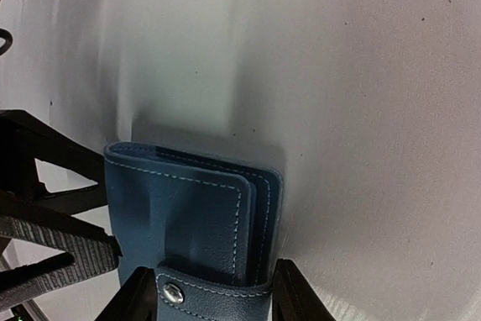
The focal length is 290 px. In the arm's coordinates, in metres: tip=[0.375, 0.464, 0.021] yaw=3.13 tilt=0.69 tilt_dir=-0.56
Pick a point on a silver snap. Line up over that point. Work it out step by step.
Silver snap: at (173, 292)
Where the gripper would land: (207, 280)
Error right in the image: about -0.012 m
Error up in the image: about -0.008 m
Image right, in the arm's axes = (cos(yaw), sin(yaw)) = (cos(3.13), sin(3.13)) = (-1.000, 0.012)
Image up, in the arm's axes = (-sin(yaw), cos(yaw)) = (-0.012, -1.000)
Move = error right * image right + error up * image up = -0.012 * (-1.000, 0.012) + (-0.008) * (-0.012, -1.000) = (0.012, 0.008) m
Goal = tip + move = (0.375, 0.464) + (0.012, 0.008) = (0.387, 0.472) m
Length of the move = sqrt(0.012^2 + 0.008^2) = 0.014 m
Lined up before the move (within 0.02 m)? 0.014 < 0.02, so yes
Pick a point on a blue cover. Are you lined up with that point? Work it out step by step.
Blue cover: at (195, 217)
Where the gripper would land: (207, 280)
Error right in the image: about -0.004 m
Error up in the image: about 0.025 m
Image right, in the arm's axes = (cos(yaw), sin(yaw)) = (cos(3.13), sin(3.13)) = (-1.000, 0.012)
Image up, in the arm's axes = (-sin(yaw), cos(yaw)) = (-0.012, -1.000)
Move = error right * image right + error up * image up = -0.004 * (-1.000, 0.012) + 0.025 * (-0.012, -1.000) = (0.004, -0.025) m
Goal = tip + move = (0.375, 0.464) + (0.004, -0.025) = (0.379, 0.439) m
Length of the move = sqrt(0.004^2 + (-0.025)^2) = 0.025 m
Lined up (within 0.02 m)? 0.025 >= 0.02, so no
